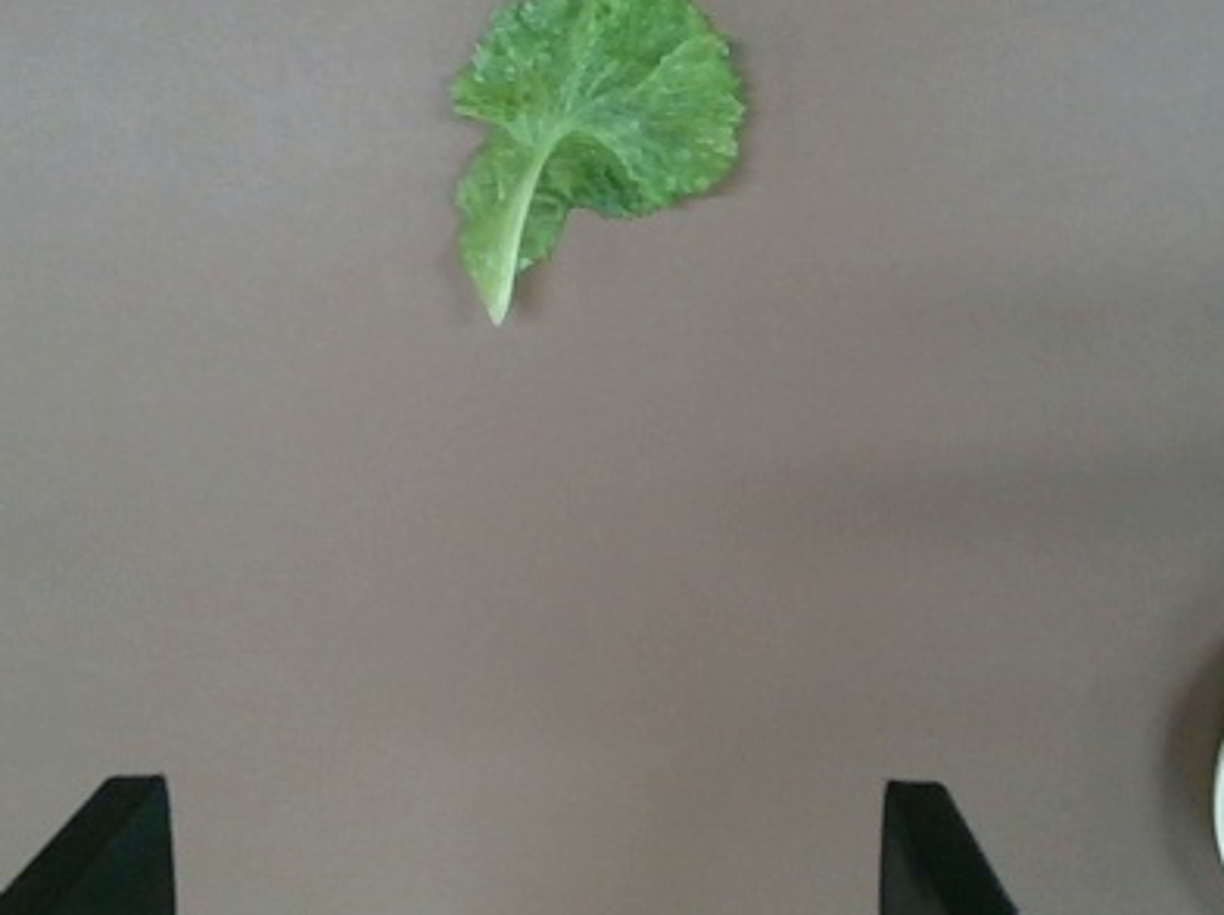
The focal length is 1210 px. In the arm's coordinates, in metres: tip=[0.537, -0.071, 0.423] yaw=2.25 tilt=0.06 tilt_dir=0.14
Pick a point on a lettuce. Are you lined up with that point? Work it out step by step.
Lettuce: at (602, 85)
Spot straight below the gripper: (607, 399)
Offset right in the image ≈ 0.001 m
Offset up in the image ≈ 0.147 m
Image right, in the arm's axes = (cos(yaw), sin(yaw)) = (cos(2.25), sin(2.25)) = (-0.628, 0.778)
Image up, in the arm's axes = (-sin(yaw), cos(yaw)) = (-0.778, -0.628)
Move = offset right × image right + offset up × image up = 0.001 × (-0.628, 0.778) + 0.147 × (-0.778, -0.628) = (-0.115, -0.092) m
Goal = tip + move = (0.537, -0.071) + (-0.115, -0.092) = (0.422, -0.163) m
Length of the move = √((-0.115)² + (-0.092)²) = 0.147 m
Lined up (within 0.02 m)? 0.147 ≥ 0.02, so no
